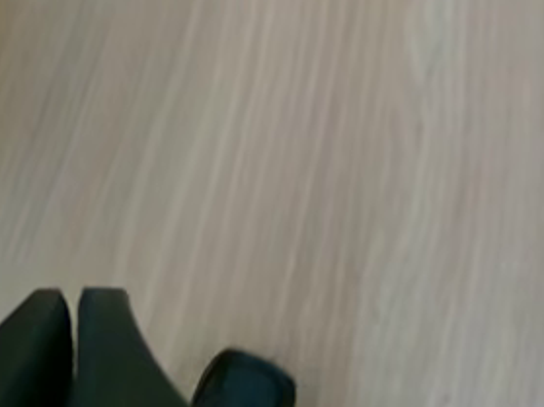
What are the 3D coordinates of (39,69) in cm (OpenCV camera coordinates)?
(-8.3, -4.8, 25.9)

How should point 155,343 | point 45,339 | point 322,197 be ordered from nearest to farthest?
point 45,339, point 155,343, point 322,197

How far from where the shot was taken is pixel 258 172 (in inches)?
10.14

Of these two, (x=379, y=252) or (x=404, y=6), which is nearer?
(x=379, y=252)

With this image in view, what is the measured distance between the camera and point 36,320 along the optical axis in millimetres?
103

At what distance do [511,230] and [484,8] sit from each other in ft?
0.276

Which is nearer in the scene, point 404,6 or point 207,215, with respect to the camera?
point 207,215

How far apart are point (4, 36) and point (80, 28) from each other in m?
0.028

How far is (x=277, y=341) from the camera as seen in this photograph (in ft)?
0.796

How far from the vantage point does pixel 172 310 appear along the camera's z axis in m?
0.241

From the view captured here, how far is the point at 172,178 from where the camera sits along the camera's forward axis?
25.4 centimetres

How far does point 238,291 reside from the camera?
0.246m

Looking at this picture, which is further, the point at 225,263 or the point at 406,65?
the point at 406,65

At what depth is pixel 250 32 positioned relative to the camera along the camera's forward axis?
272mm

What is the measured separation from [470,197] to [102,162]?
0.406 feet

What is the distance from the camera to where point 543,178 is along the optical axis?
0.882ft

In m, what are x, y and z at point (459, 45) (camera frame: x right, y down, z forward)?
(0.067, -0.058, 0.280)

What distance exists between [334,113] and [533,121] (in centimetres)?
6.9

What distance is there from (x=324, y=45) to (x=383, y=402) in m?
0.121

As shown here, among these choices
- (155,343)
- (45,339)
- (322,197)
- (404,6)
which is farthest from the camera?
(404,6)

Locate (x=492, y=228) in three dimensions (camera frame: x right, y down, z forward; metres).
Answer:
(0.071, 0.007, 0.262)

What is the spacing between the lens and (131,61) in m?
0.264

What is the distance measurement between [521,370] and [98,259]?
135mm
